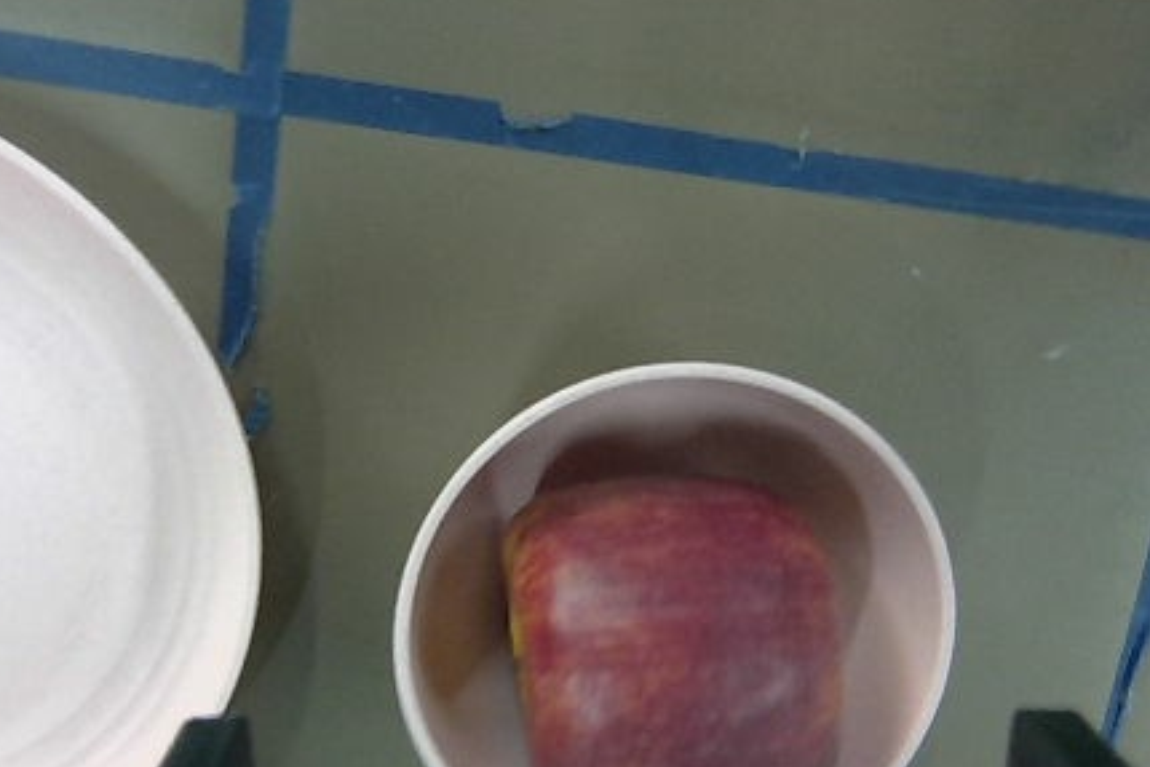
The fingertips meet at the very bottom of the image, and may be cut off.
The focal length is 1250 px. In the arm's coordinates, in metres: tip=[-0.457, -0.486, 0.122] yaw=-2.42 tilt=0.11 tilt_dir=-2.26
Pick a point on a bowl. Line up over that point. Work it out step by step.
Bowl: pixel (659, 418)
Going straight down, the gripper lands at: (553, 554)
Offset right in the picture ≈ 0.028 m
Offset up in the picture ≈ 0.021 m
Picture right, in the arm's axes = (cos(yaw), sin(yaw)) = (cos(-2.42), sin(-2.42)) = (-0.751, -0.661)
Picture up, in the arm's axes = (-sin(yaw), cos(yaw)) = (0.661, -0.751)
Move = offset right · picture right + offset up · picture up = 0.028 · (-0.751, -0.661) + 0.021 · (0.661, -0.751) = (-0.007, -0.034) m
Goal = tip + move = (-0.457, -0.486) + (-0.007, -0.034) = (-0.464, -0.520) m
Distance to move = √((-0.007)² + (-0.034)²) = 0.035 m
Already lined up (within 0.02 m)? 0.035 ≥ 0.02, so no
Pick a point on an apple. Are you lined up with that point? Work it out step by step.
Apple: pixel (669, 599)
Going straight down, the gripper lands at: (553, 554)
Offset right in the picture ≈ 0.022 m
Offset up in the picture ≈ -0.007 m
Picture right, in the arm's axes = (cos(yaw), sin(yaw)) = (cos(-2.42), sin(-2.42)) = (-0.751, -0.661)
Picture up, in the arm's axes = (-sin(yaw), cos(yaw)) = (0.661, -0.751)
Move = offset right · picture right + offset up · picture up = 0.022 · (-0.751, -0.661) + (-0.007) · (0.661, -0.751) = (-0.021, -0.009) m
Goal = tip + move = (-0.457, -0.486) + (-0.021, -0.009) = (-0.478, -0.495) m
Distance to move = √((-0.021)² + (-0.009)²) = 0.023 m
Lined up (within 0.02 m)? 0.023 ≥ 0.02, so no
